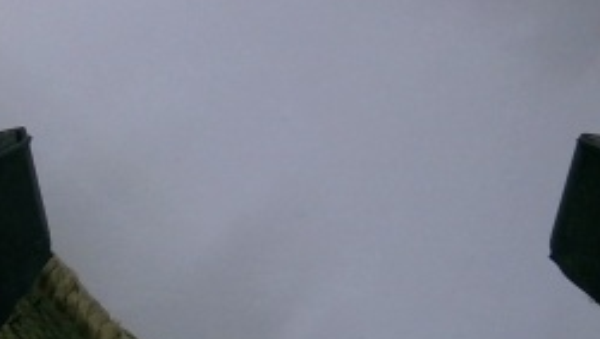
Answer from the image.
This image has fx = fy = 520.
Query: What distance separates the surface at (481, 65) from the surface at (354, 158)? Tell me briefly.
Result: Just about 0.12 metres.
Query: Give me the depth of the surface at (354, 158). Tell me briefly.
Result: Roughly 0.28 metres.
Query: What's the spatial distance between the surface at (228, 280) and the surface at (290, 79)? Tell me briefly.
Result: roughly 0.13 metres
Query: Which is closest to the camera between the surface at (290, 79) and the surface at (228, 280)? Tell me briefly.
Result: The surface at (228, 280).
Query: Checking: how far is the surface at (582, 53) from my camera right now? Tell me briefly.
Result: About 0.36 metres.
Query: Is it the surface at (352, 306) or the surface at (500, 115) that's closer to the camera? Tell me briefly.
Result: Looks like the surface at (352, 306).
